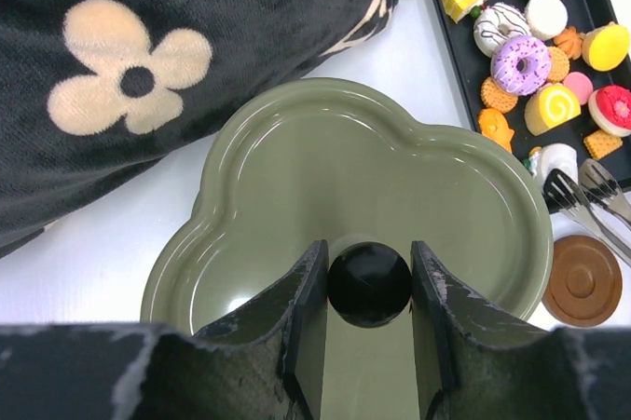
To be level with the brown saucer @ (582, 294), the gripper must still advance 5.3 inches.
I need to move sideways to line up with the brown saucer @ (582, 294), and the move is 9.9 inches right.
